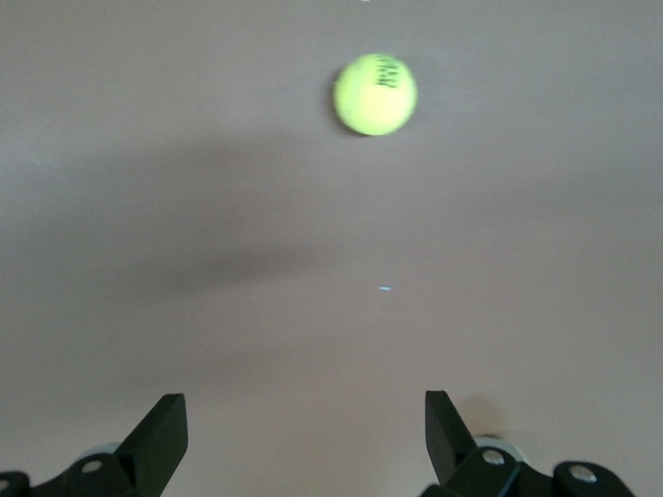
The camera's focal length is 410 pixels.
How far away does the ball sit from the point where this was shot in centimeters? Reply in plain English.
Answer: 33.1 centimetres from the camera.
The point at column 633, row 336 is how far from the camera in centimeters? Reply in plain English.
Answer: It's 49.0 centimetres away.
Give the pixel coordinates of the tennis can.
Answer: This photo doesn't show any tennis can.
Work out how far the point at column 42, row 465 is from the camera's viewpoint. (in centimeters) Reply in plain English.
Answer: 47.1 centimetres.
